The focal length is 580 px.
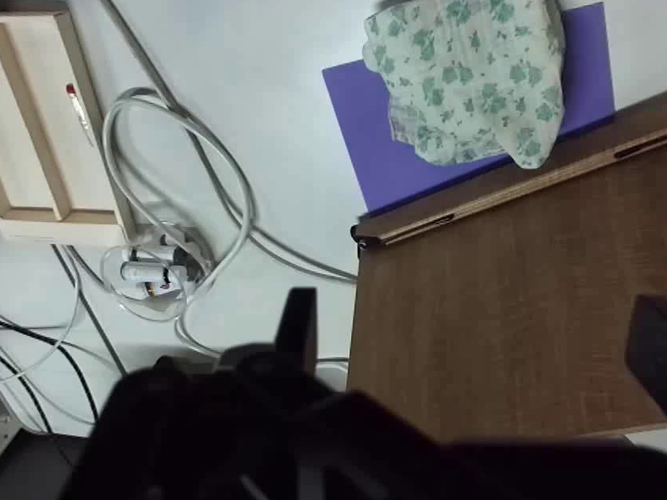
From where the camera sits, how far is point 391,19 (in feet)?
1.639

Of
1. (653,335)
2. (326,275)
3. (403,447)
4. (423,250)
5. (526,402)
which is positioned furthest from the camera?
(326,275)

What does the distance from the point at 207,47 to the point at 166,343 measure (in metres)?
0.474

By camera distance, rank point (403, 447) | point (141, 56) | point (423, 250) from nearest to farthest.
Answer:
point (403, 447) < point (423, 250) < point (141, 56)

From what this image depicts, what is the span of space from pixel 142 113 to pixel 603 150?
1.620 ft

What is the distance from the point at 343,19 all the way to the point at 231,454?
498 mm

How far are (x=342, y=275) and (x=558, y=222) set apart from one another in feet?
0.961

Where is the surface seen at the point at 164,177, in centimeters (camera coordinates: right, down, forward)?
(-20.5, -8.8, 72.2)

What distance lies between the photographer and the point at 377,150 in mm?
605

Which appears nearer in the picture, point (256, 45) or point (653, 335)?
point (653, 335)

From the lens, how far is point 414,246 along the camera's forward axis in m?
0.591

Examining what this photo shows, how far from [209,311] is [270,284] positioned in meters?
0.120

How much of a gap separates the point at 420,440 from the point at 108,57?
66.5cm

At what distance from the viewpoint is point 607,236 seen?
0.454 meters

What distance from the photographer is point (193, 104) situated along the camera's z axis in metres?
0.649

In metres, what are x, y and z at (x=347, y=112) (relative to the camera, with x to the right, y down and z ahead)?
(0.015, -0.140, 0.593)

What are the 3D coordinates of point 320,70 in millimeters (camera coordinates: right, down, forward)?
(-13, -179, 578)

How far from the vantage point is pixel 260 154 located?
65.6cm

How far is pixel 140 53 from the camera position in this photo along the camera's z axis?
24.91 inches

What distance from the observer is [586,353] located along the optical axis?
41.1 centimetres

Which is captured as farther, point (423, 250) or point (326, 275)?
point (326, 275)

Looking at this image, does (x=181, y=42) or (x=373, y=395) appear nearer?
(x=373, y=395)

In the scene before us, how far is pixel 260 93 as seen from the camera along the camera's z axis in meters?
0.615
